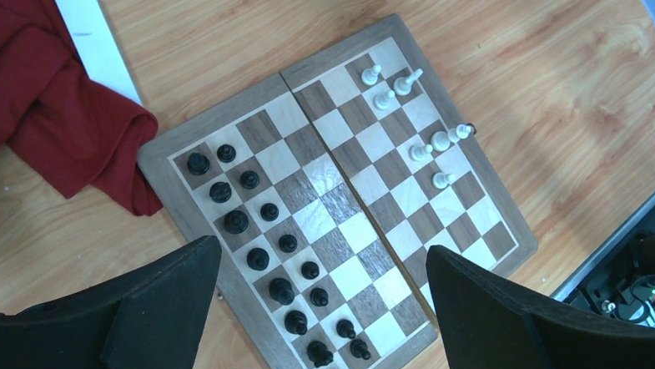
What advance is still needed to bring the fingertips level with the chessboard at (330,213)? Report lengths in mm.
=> 121
